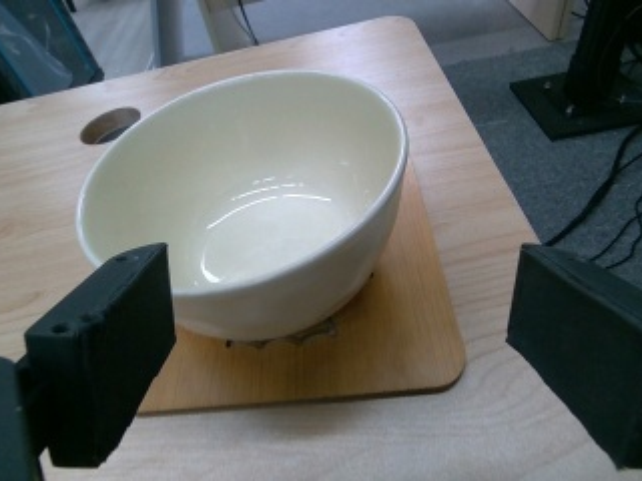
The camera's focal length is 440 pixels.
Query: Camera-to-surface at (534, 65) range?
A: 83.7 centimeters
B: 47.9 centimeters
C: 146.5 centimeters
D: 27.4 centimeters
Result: C
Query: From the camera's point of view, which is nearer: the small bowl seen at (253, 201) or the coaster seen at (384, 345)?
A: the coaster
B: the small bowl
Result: A
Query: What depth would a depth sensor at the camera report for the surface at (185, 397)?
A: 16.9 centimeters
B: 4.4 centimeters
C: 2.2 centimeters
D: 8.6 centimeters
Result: A
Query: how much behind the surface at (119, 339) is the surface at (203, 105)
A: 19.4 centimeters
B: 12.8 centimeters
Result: B
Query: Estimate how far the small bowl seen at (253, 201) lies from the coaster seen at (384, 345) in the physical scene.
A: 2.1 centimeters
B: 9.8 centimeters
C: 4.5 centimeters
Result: B
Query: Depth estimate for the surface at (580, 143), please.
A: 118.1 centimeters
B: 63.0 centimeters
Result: A
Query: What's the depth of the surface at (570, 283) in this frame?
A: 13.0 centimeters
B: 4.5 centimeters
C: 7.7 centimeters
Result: C
